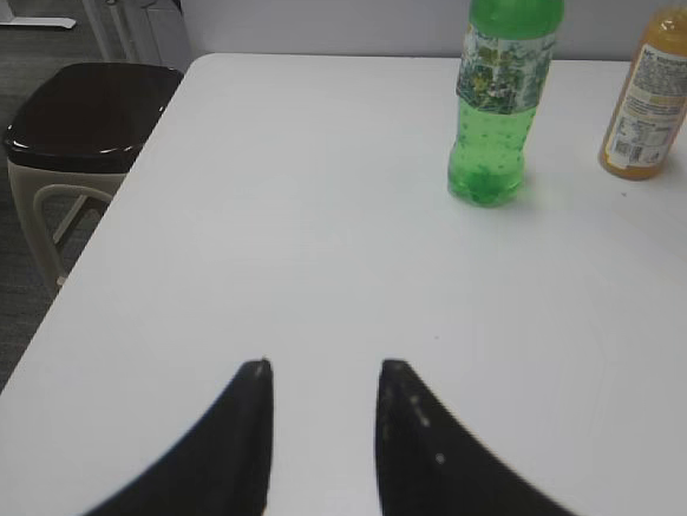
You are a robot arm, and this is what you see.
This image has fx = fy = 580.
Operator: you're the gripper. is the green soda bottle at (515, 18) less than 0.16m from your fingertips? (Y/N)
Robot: N.
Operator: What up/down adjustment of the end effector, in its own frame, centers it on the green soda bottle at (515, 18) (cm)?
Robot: 8.0cm up.
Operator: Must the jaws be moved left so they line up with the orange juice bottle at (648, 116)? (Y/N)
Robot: N.
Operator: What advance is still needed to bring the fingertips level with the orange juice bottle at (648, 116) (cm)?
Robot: Approximately 35.5cm.
